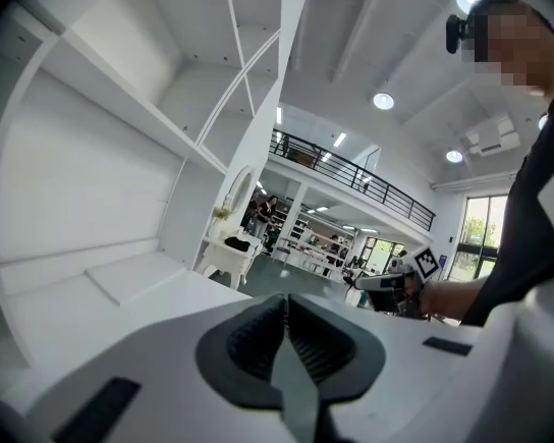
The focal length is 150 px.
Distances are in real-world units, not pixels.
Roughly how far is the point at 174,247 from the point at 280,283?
8.425ft

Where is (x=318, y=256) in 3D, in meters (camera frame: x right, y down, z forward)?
(1.311, 1.109, 4.706)

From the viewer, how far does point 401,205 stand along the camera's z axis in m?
4.335

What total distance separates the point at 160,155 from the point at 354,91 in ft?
18.177

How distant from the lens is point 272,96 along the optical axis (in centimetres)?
131.3

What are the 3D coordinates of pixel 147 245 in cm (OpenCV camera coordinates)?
(-61.1, 11.3, 59.8)

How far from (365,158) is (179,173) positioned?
20.494 ft

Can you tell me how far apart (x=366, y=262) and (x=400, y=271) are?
243.36 inches

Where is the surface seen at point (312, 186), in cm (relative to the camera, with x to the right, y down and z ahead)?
(97.5, -97.1, 414.5)

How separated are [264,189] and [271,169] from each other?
1.528 m

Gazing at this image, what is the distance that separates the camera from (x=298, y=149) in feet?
14.404

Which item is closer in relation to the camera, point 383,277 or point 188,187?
point 383,277

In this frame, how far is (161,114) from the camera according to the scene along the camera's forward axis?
229mm

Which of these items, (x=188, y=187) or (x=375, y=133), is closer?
(x=188, y=187)

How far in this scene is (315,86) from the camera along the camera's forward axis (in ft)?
12.300

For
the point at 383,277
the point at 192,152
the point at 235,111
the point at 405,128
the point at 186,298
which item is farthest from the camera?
the point at 405,128

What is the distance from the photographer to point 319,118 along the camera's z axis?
4556mm

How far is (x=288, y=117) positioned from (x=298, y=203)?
3278mm

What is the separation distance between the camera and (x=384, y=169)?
4501mm

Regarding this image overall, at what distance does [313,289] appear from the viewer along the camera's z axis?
327.9cm

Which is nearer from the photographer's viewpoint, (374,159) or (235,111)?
(235,111)

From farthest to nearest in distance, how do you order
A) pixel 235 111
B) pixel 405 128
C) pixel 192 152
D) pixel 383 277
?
pixel 405 128
pixel 235 111
pixel 192 152
pixel 383 277

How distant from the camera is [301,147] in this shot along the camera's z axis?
430.5 centimetres
